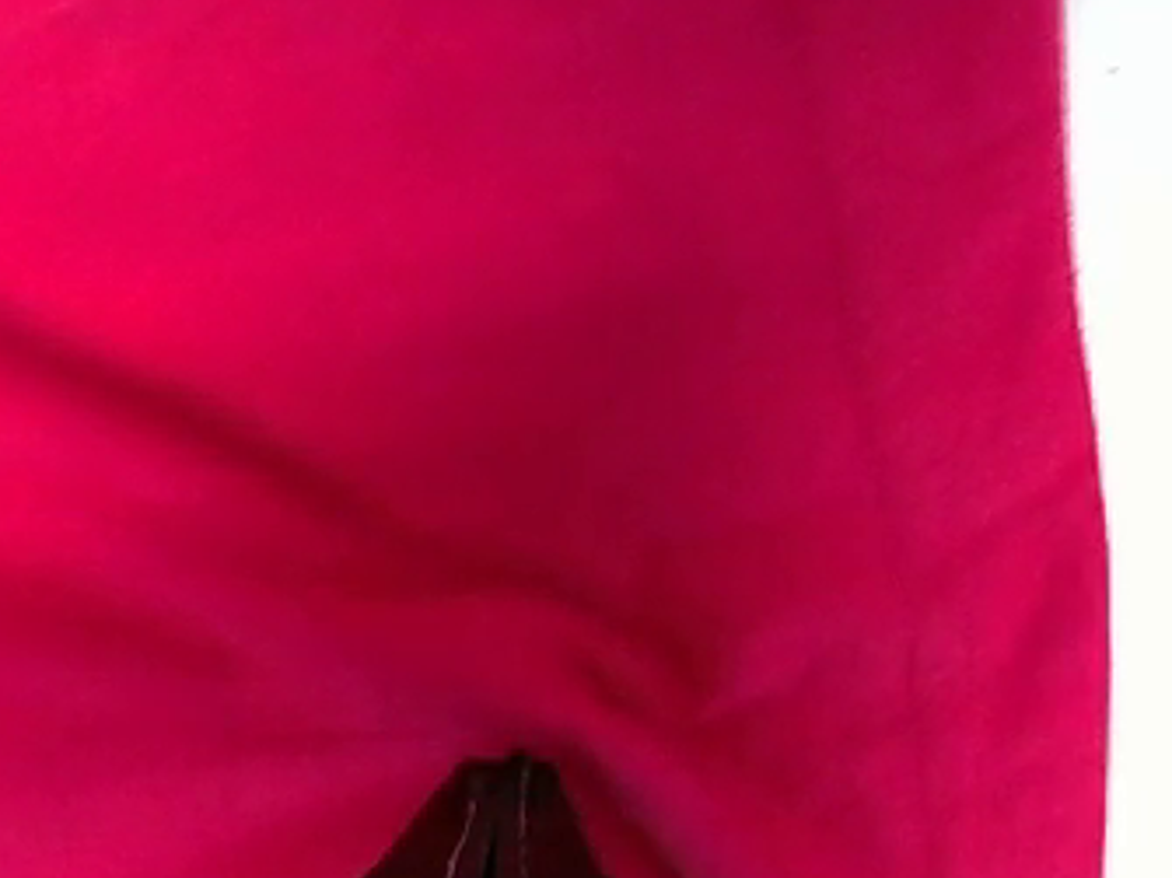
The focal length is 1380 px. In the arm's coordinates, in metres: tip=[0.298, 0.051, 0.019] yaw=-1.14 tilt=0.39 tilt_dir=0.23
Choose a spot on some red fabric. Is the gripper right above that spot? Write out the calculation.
Red fabric: at (152, 323)
Spot straight below the gripper: (500, 757)
Offset right in the picture ~ -0.031 m
Offset up in the picture ~ 0.052 m
Picture right, in the arm's axes = (cos(yaw), sin(yaw)) = (cos(-1.14), sin(-1.14)) = (0.418, -0.909)
Picture up, in the arm's axes = (-sin(yaw), cos(yaw)) = (0.909, 0.418)
Move = offset right * picture right + offset up * picture up = -0.031 * (0.418, -0.909) + 0.052 * (0.909, 0.418) = (0.034, 0.050) m
New position = tip + move = (0.298, 0.051) + (0.034, 0.050) = (0.332, 0.101) m
Length of the move = sqrt(0.034**2 + 0.050**2) = 0.060 m
Lined up (within 0.02 m)? 0.060 >= 0.02, so no
